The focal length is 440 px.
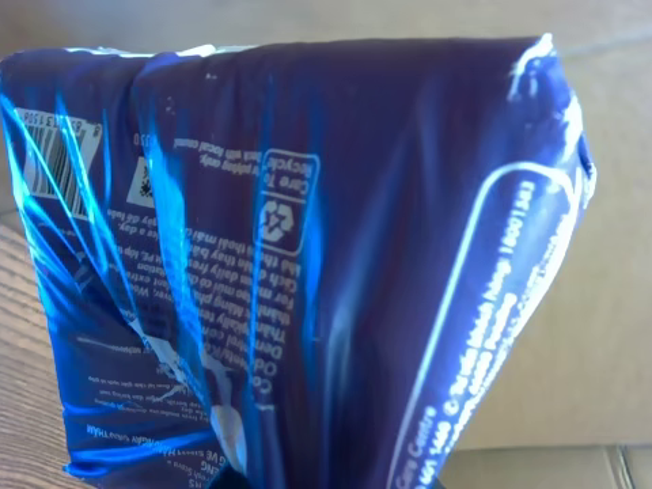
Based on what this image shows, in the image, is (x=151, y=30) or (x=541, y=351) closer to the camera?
(x=151, y=30)

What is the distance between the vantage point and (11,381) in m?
0.260

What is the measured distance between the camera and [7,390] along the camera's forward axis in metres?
0.257

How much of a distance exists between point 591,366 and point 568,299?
0.484 feet

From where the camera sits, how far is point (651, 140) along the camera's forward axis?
230mm

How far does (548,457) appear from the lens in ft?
2.395

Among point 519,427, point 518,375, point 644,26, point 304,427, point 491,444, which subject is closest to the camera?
point 304,427

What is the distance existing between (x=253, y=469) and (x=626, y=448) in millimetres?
866

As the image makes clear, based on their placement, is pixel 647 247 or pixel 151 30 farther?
pixel 647 247

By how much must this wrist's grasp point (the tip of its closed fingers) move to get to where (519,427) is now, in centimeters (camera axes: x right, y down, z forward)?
(27.5, 22.5, 52.8)

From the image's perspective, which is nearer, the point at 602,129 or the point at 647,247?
the point at 602,129

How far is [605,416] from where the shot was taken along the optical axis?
0.576 metres

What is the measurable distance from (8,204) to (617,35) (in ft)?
1.129

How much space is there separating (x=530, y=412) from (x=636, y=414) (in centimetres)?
13.4

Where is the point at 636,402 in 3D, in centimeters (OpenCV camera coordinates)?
(37.7, 19.2, 53.1)

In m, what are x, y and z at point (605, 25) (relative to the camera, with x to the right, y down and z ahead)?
(0.119, -0.093, 0.185)

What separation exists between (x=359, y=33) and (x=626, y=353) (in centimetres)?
41.8

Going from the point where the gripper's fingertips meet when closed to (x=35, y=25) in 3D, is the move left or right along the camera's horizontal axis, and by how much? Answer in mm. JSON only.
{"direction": "left", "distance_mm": 129}

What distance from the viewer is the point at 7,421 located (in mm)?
253

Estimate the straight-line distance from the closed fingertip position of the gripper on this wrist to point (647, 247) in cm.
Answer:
30.4

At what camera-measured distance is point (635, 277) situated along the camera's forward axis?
329mm

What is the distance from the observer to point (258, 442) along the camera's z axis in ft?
0.244

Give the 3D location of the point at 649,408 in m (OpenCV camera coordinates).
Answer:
(0.404, 0.204, 0.546)

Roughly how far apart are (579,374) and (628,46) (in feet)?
1.274

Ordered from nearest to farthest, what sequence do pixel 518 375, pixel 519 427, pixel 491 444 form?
pixel 518 375, pixel 519 427, pixel 491 444

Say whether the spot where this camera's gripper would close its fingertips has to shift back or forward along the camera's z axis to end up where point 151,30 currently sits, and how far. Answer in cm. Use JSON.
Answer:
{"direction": "forward", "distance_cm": 10.0}

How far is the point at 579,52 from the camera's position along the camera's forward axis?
0.640ft
